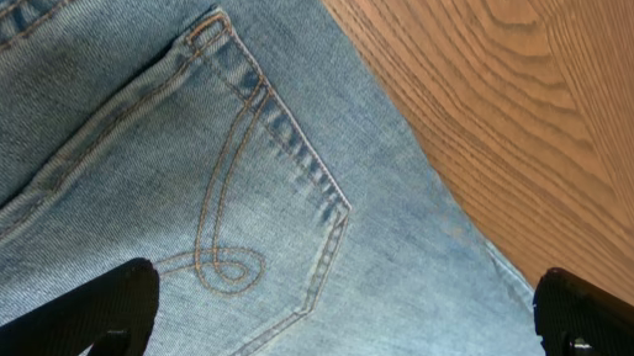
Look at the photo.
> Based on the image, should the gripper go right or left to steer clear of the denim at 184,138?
Right
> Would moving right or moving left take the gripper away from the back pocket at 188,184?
Right
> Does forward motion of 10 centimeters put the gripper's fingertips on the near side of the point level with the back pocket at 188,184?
No
